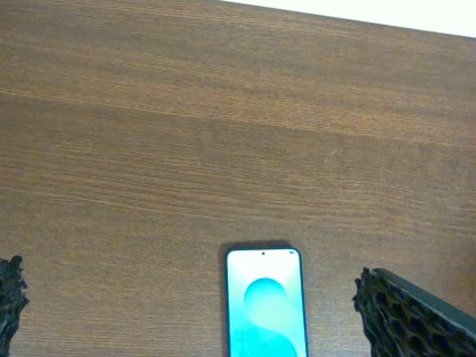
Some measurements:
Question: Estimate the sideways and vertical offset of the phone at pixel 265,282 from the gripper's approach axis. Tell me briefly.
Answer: You'd move 2.6 inches to the right and 7.6 inches down.

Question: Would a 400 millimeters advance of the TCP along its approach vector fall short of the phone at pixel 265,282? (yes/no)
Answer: no

